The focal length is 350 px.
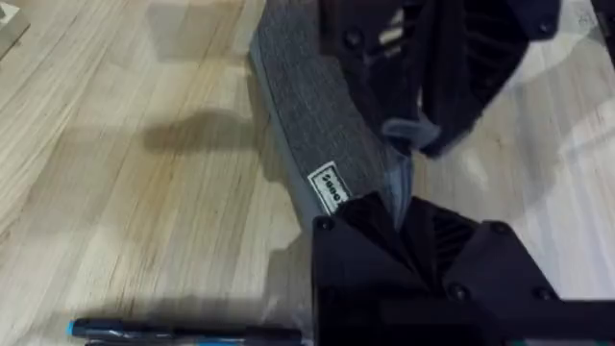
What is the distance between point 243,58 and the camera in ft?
0.993

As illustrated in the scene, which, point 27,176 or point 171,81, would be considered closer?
point 27,176

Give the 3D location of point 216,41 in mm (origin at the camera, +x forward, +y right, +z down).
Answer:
(305, -77, -117)

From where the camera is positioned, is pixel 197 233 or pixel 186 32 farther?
pixel 186 32

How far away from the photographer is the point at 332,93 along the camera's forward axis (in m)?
0.209

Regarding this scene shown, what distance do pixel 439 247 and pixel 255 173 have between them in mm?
149

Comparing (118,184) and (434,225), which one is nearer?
(434,225)

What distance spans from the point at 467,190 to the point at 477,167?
27mm

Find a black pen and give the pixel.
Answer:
[183,333]

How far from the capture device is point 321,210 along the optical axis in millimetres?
224

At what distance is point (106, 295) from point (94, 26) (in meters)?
0.215

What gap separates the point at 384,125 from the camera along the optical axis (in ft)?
0.480

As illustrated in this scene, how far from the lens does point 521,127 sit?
0.339 m

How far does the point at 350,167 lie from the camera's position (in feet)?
0.667

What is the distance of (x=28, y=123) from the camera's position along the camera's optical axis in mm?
240

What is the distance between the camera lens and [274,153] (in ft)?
0.886

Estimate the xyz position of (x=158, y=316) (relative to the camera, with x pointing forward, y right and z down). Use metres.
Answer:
(0.208, -0.087, 0.083)

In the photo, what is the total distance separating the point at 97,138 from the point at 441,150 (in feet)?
0.740
